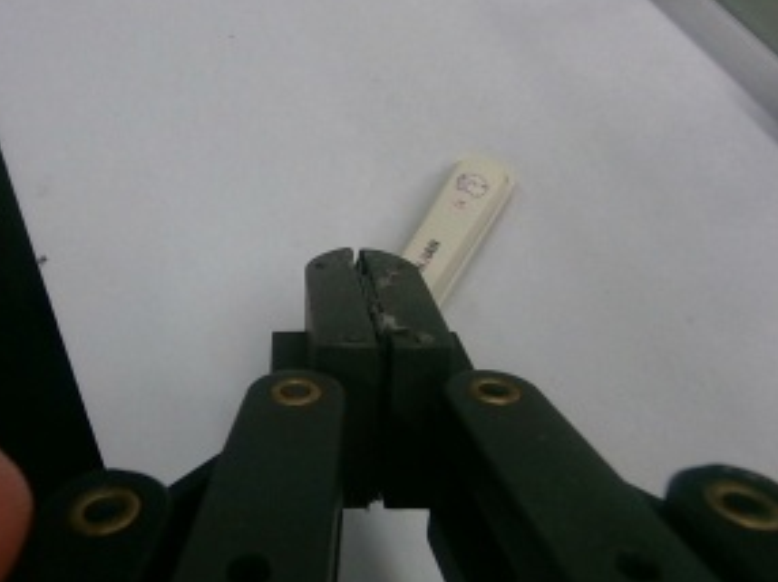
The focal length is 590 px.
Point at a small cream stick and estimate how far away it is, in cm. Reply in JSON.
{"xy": [461, 216], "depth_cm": 13.4}
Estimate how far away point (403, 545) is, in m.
0.111
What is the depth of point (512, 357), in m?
0.125
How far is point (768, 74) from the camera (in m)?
0.151
